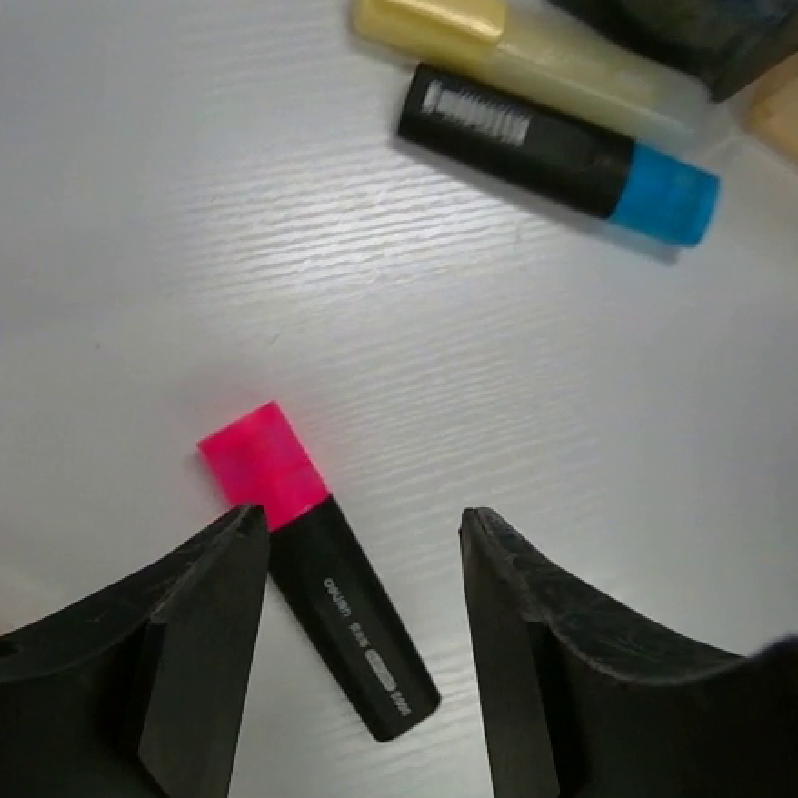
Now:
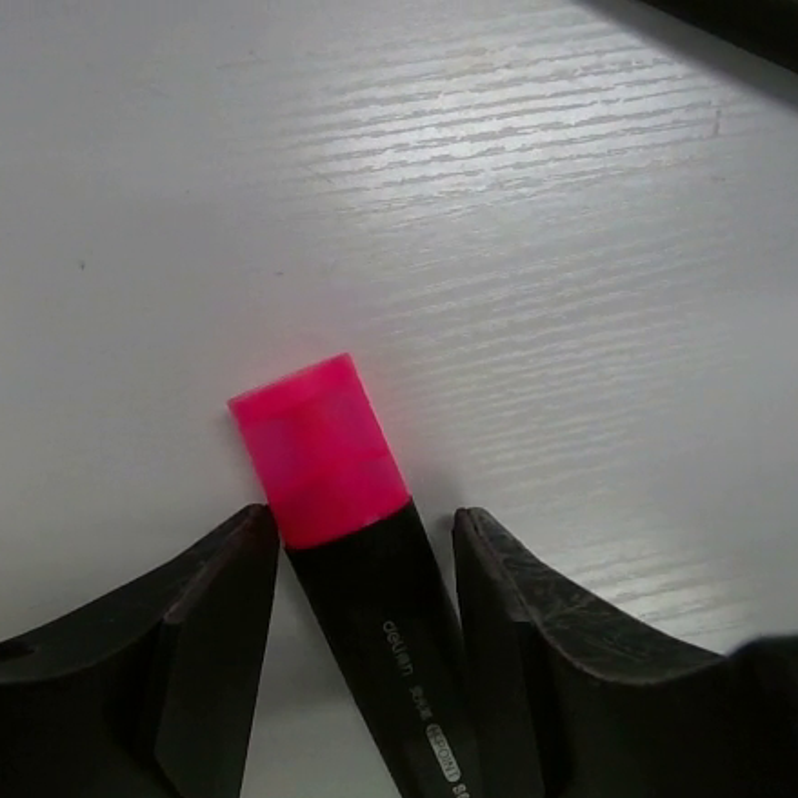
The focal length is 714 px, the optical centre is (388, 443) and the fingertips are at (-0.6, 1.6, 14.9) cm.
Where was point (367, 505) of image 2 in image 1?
[298, 502]
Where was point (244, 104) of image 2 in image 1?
[208, 233]
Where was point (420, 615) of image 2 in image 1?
[353, 574]
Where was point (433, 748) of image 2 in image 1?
[372, 667]
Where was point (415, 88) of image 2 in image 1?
[322, 219]
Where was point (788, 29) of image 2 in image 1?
[550, 180]
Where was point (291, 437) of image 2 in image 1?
[249, 459]
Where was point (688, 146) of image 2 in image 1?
[501, 249]
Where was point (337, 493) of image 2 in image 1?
[276, 495]
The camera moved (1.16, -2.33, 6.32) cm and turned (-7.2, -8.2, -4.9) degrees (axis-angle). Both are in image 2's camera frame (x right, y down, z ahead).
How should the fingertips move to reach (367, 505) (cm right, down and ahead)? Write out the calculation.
Match in image 1: (298, 502)
Lens distortion: small
Without the rotation = (298, 502) rotated by (7.2, 8.2, 4.9) degrees = (400, 408)
Parallax in y = 408 - 505 = -97 px
Pixels from centre = 408 - 443 = -35 px
Depth = (focal length · move down - pixels from centre · move ahead) / parallax = (714 · (-2.33) - (-35) · 6.32) / (-97) = (-1663.62 - (-221.2)) / (-97) = -1442.42 / (-97) = 14.9 cm
Right of the camera = (x - centre x) · depth / focal length = (367 - 388) · 14.9 / 714 = -0.4 cm
Down from the camera = (y - centre y) · depth / focal length = (505 - 443) · 14.9 / 714 = 1.3 cm
Offset = (right, down, depth) - fingertips = (-0.4, 1.3, 14.9) - (-0.6, 1.6, 14.9) = (0.2, -0.3, 0.0) cm
Between the fingers? yes
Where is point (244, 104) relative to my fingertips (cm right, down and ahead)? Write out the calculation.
Match in image 1: (208, 233)
Lens distortion: small
Without the rotation = (208, 233) rotated by (7.2, 8.2, 4.9) degrees = (330, 127)
Parallax in x = 330 - 244 = 86 px
Pixels from centre = 330 - 388 = -58 px
Depth = (focal length · move right - pixels from centre · move ahead) / parallax = (714 · 1.16 - (-58) · 6.32) / 86 = (828.24 - (-366.56)) / 86 = 1194.8 / 86 = 13.9 cm
Right of the camera = (x - centre x) · depth / focal length = (244 - 388) · 13.9 / 714 = -2.8 cm
Down from the camera = (y - centre y) · depth / focal length = (104 - 443) · 13.9 / 714 = -6.6 cm
Offset = (right, down, depth) - fingertips = (-2.8, -6.6, 13.9) - (-0.6, 1.6, 14.9) = (-2.2, -8.2, -1.0) cm
Between the fingers? no
